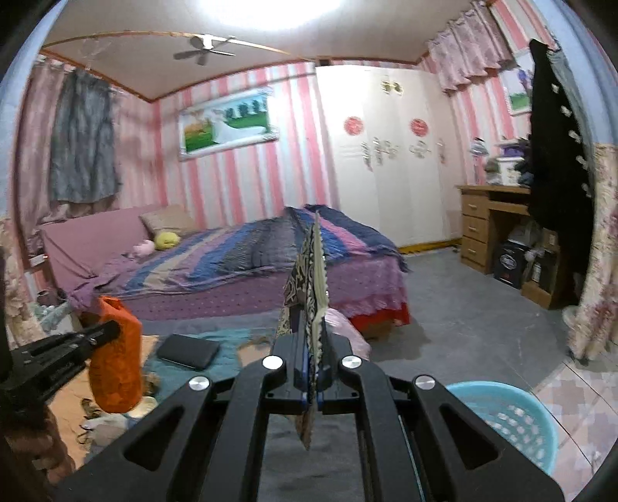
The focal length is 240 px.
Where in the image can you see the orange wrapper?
(116,363)

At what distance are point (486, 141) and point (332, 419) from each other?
2.720 metres

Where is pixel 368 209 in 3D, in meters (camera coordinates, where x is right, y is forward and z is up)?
(0.589, 2.322, 0.441)

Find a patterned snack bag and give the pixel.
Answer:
(313, 270)

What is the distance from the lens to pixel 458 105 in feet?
6.500

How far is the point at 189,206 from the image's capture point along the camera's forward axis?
2.806 meters

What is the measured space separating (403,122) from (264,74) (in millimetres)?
1862

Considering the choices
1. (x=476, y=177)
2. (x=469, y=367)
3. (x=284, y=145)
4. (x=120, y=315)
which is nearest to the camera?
(x=120, y=315)

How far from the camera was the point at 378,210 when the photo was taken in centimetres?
232.6

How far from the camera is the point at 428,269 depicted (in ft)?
6.383

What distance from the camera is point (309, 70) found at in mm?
2429

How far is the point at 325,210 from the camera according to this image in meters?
2.429

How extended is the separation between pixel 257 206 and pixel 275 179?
1.288 ft

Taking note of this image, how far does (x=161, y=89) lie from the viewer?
7.183 ft

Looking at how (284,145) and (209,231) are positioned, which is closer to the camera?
(209,231)

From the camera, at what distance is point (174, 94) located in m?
2.372

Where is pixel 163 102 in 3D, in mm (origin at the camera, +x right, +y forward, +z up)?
(-2064, 2385, 2132)

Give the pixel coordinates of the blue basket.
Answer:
(514, 417)

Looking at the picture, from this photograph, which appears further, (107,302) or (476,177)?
(476,177)

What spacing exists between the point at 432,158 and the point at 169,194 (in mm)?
3287
